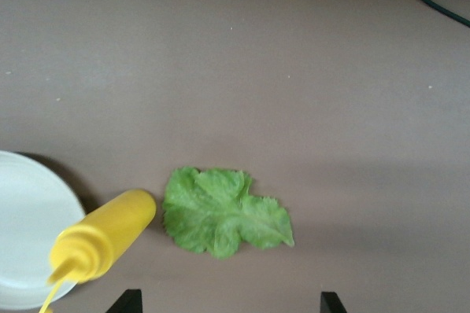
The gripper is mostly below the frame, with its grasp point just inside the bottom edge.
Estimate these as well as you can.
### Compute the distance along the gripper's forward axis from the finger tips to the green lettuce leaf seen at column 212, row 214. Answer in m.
Approx. 0.200 metres.

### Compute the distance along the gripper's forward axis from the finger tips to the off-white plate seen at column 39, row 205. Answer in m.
Approx. 0.211 metres.

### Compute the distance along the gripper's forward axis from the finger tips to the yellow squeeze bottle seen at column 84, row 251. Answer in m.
Approx. 0.066 metres.

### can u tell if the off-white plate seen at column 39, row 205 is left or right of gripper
Left.

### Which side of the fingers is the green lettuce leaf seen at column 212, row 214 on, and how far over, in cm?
Left 3.6 centimetres.

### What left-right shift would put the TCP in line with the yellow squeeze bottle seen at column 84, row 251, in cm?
Left 11.6 centimetres.

